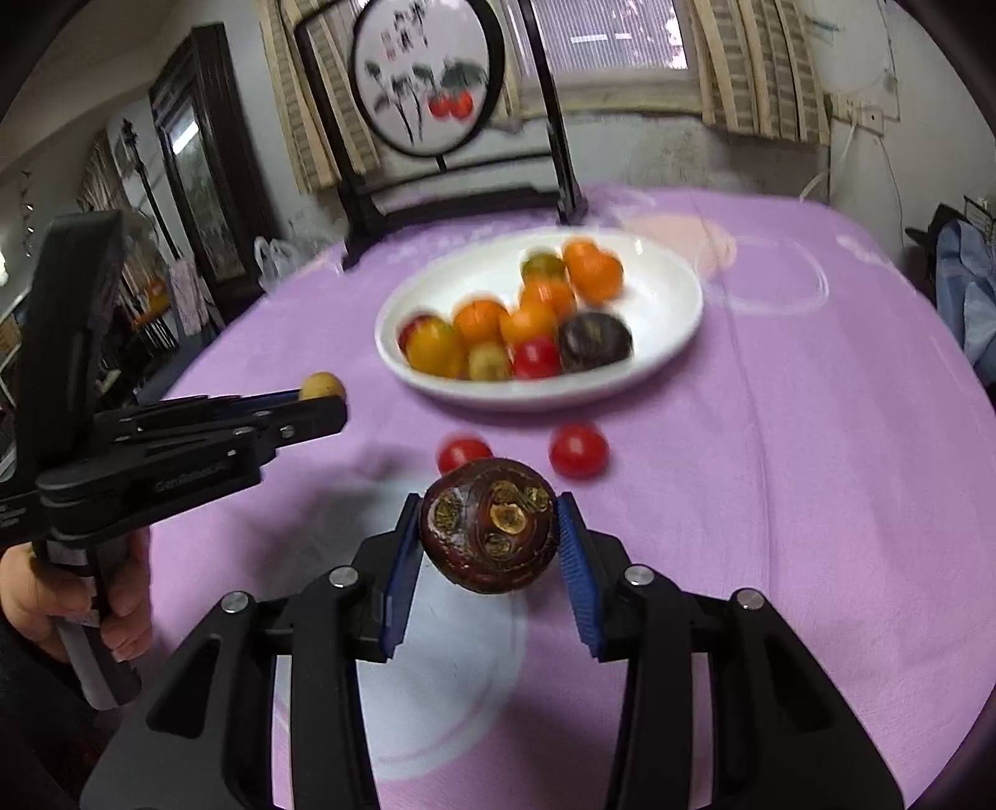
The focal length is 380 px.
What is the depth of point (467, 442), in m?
0.20
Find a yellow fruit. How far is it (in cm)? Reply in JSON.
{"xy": [320, 385], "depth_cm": 16.9}
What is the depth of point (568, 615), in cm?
14.4
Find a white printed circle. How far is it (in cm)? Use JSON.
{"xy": [435, 672], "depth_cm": 13.5}
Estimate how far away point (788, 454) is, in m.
0.16
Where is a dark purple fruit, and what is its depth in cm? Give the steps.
Position in the image: (489, 525)
Opposite edges: (420, 528), (557, 524)
Span in the image = √((557 - 420)² + (528 - 524)²) = 137 px
Actual span ≈ 3.9 cm
Depth = focal length × actual span / span in the image = 380 × 3.9 / 137 = 10.8 cm
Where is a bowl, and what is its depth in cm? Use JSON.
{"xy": [673, 280], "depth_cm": 27.3}
